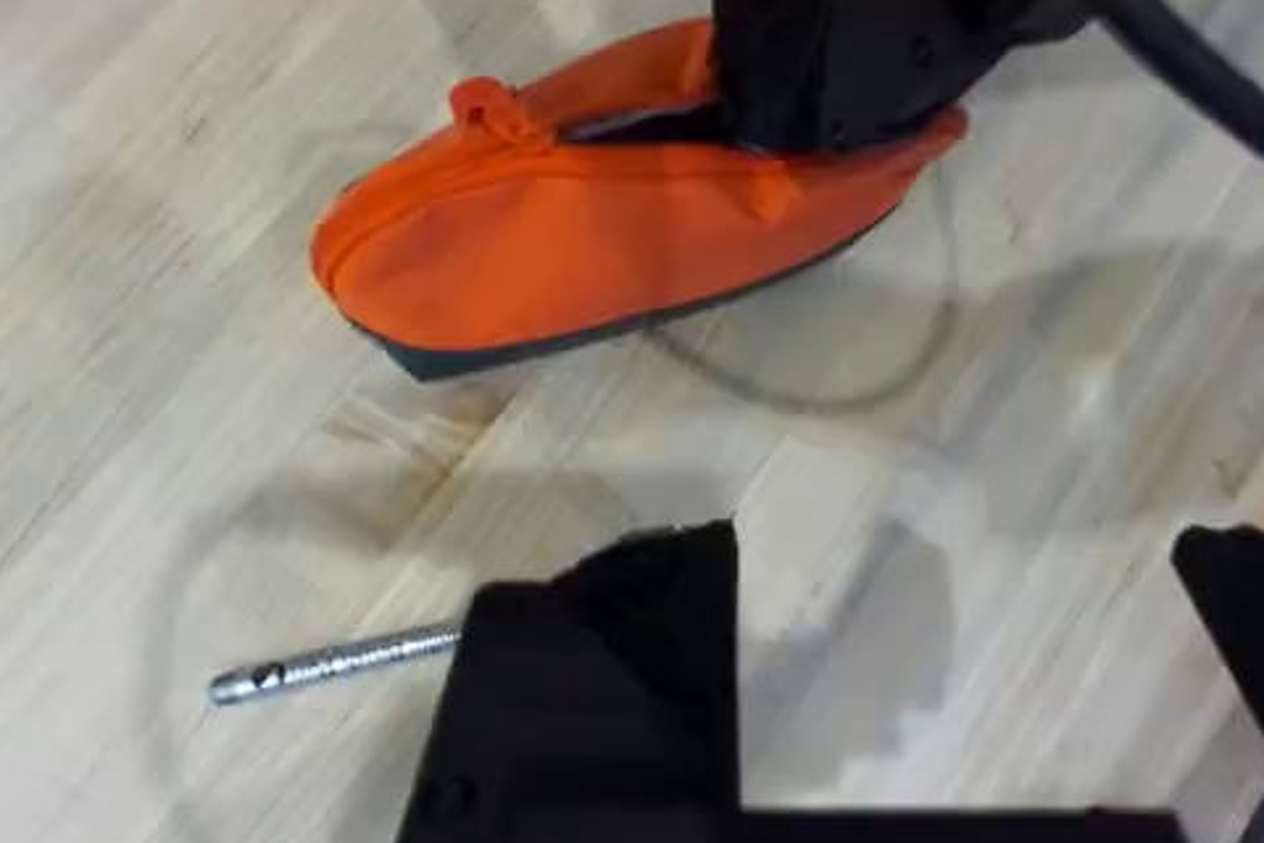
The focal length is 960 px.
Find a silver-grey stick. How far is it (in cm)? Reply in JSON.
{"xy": [306, 667], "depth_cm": 33.3}
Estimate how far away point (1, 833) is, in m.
0.311
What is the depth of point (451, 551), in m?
0.351
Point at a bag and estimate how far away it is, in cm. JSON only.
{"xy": [575, 217], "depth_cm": 28.6}
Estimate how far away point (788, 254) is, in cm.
35.2
